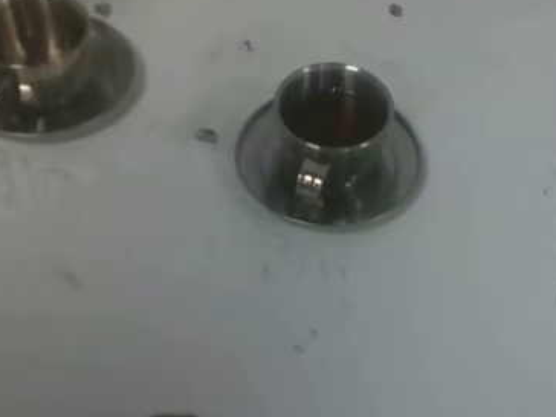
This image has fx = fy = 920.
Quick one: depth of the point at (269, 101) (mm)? About 501 millimetres.
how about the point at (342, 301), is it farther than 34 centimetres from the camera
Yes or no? Yes.
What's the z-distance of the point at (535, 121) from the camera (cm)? About 49.7 centimetres.
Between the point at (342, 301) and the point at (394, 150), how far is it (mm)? About 91 millimetres.
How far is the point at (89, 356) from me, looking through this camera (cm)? About 40.4 centimetres.
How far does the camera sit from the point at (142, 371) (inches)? About 15.7 inches.
